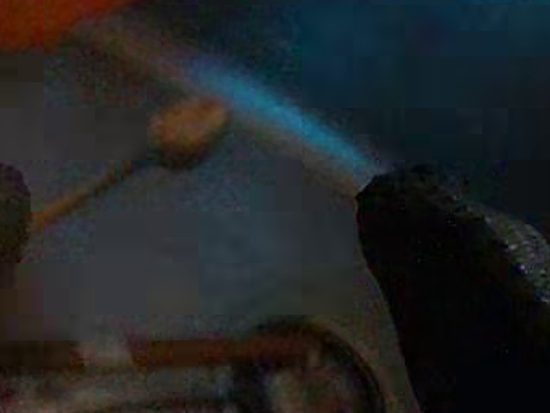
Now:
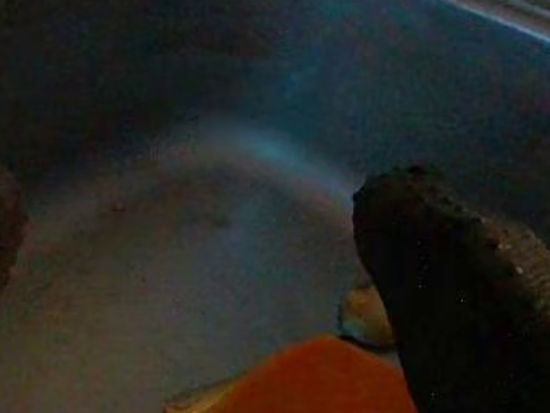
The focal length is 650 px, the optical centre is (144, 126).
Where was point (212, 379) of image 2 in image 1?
hidden
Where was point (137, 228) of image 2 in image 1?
out of view
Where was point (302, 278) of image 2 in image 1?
[109, 118]
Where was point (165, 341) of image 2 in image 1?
out of view
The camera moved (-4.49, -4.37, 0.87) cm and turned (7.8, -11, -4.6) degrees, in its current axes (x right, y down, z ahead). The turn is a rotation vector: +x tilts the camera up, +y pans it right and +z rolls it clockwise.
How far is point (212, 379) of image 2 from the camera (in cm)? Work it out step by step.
In image 1: hidden, so can't triangulate
Depth by eye: about 36.7 cm
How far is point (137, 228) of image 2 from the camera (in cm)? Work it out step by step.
In image 1: out of view, so can't triangulate
Depth by eye: about 43.6 cm
